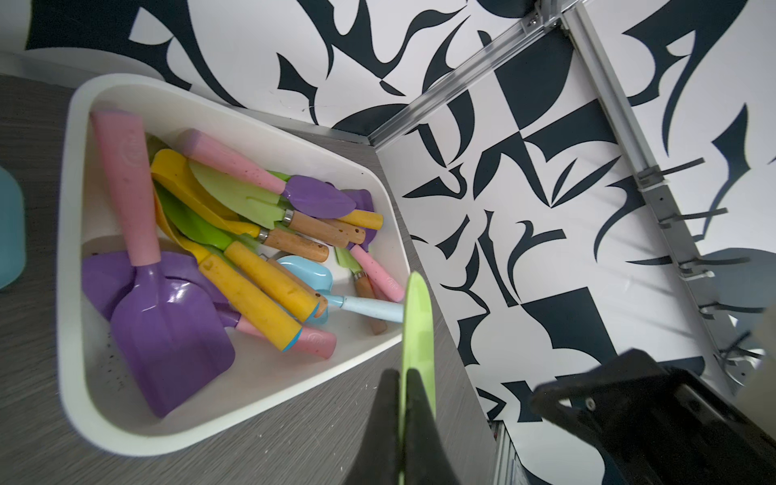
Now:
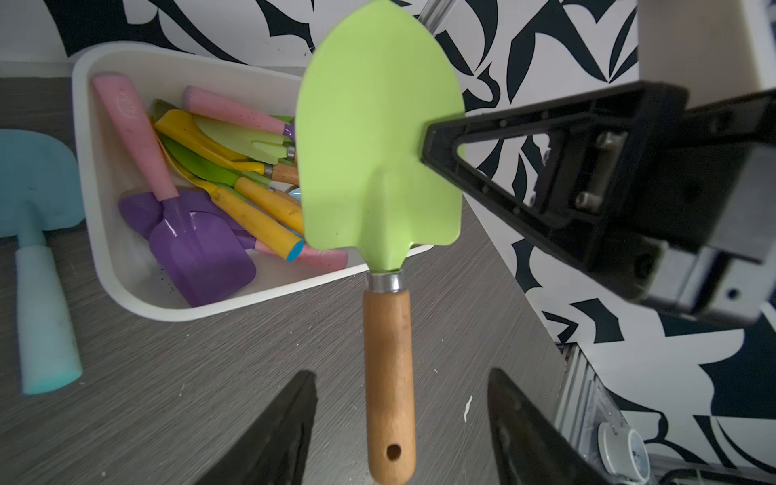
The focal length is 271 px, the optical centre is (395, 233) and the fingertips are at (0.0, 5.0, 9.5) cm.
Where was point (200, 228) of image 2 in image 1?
[176, 302]
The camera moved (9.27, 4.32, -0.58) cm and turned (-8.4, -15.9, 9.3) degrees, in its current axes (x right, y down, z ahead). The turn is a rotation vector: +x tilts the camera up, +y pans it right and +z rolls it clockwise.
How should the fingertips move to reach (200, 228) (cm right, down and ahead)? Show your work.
Same point in image 1: (176, 302)
Lens distortion: small
With the camera's turn undone = (176, 302) rotated by (8.4, 15.9, -9.3) degrees = (292, 277)
Shift in x = 292 - 200 = 92 px
Pixels from centre = 292 - 395 = -103 px
Depth = (focal length * move right - pixels from centre * move ahead) / shift = (271 * 9.27 - (-103) * (-0.58)) / 92 = (2512.17 - 59.74) / 92 = 2452.43 / 92 = 26.7 cm
Right of the camera = (x - centre x) * depth / focal length = (200 - 395) * 26.7 / 271 = -19.2 cm
Down from the camera = (y - centre y) * depth / focal length = (228 - 233) * 26.7 / 271 = -0.5 cm
From the fingertips = (right, down, depth) - fingertips = (-19.2, -0.5, 26.7) - (0.0, 5.0, 9.5) = (-19.2, -5.5, 17.2) cm
Is that point where the fingertips would close? no
